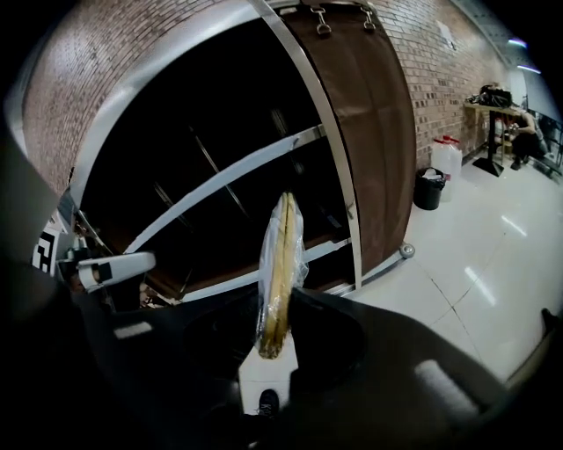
Q1. checking depth order, the surface at x=245, y=282 or the surface at x=157, y=184 nearer the camera? Return JSON.
A1. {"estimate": "surface at x=245, y=282"}

Q2. Depth estimate for the surface at x=350, y=224, please. [millimeters] Return JSON.
A2. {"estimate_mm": 311}

Q3. If you stretched a string from the surface at x=245, y=282 straight to the surface at x=157, y=184, how long would it be? [millimeters] Return JSON.
A3. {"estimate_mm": 726}

Q4. Measure how much further back the surface at x=356, y=238 is relative to the surface at x=366, y=167. [millimeters] Return JSON.
A4. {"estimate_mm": 87}

Q5. Farther one, the surface at x=179, y=206 or the surface at x=398, y=192? Return JSON.
A5. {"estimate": "surface at x=398, y=192"}

Q6. Length of the straight line joining the surface at x=179, y=206 and the surface at x=356, y=238? [millimeters] Return JSON.
A6. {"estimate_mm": 461}

